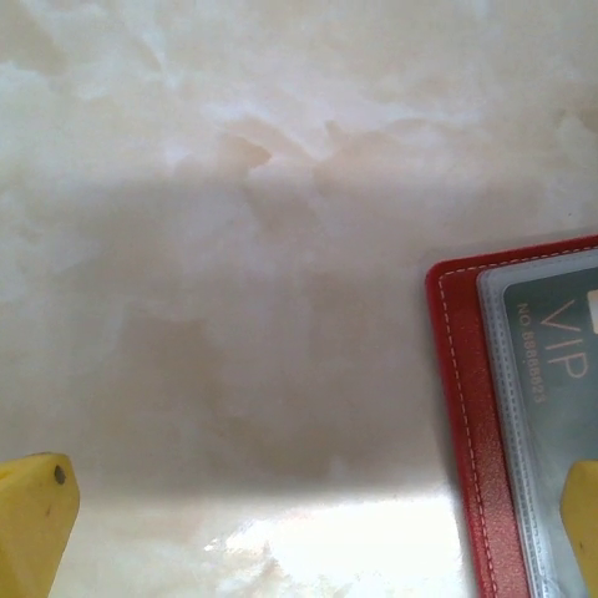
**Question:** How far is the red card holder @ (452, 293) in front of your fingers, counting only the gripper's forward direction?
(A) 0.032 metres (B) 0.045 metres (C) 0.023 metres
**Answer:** B

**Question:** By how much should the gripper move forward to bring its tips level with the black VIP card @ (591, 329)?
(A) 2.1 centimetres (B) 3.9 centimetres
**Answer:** B

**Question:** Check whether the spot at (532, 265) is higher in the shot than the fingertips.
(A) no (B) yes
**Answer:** B

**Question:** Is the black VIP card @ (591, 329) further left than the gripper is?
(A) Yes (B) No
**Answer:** B

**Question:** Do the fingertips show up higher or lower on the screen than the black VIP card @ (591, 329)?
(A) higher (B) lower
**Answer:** B

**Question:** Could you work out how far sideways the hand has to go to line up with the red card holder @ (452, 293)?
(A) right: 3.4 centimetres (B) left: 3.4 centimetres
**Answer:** A

